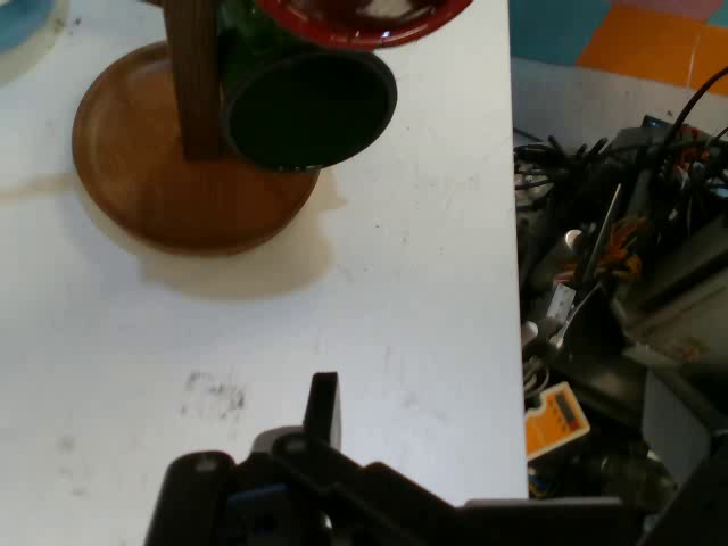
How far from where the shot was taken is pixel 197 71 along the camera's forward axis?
32.2 centimetres

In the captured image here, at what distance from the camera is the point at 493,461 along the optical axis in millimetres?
387

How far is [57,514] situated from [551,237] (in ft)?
2.181

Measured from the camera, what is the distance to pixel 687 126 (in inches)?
30.49

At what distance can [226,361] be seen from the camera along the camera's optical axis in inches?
15.24

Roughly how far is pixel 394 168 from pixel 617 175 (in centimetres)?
42.0

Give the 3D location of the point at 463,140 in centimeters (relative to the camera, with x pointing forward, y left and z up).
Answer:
(46.0, -6.6, 8.8)

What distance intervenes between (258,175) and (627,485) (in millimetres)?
594

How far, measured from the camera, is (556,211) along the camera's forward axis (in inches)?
34.30

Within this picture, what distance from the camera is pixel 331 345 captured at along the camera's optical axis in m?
0.398

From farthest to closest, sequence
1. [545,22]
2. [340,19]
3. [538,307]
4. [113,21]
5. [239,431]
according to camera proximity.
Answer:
[545,22] > [538,307] > [113,21] > [239,431] > [340,19]

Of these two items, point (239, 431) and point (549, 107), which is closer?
point (239, 431)

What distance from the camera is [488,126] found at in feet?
1.532

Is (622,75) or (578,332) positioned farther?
(622,75)

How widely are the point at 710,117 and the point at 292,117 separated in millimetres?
1064

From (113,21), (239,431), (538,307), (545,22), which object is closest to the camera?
(239,431)

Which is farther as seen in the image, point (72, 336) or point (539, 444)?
point (539, 444)

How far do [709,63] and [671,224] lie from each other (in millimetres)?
586

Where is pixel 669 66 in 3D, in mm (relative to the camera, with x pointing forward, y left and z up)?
(1143, -501, 340)

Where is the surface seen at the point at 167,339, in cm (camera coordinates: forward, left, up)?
(38.7, 11.0, -3.8)

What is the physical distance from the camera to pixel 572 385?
31.36 inches

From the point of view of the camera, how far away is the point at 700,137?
0.763 m

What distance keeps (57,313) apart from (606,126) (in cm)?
98.2
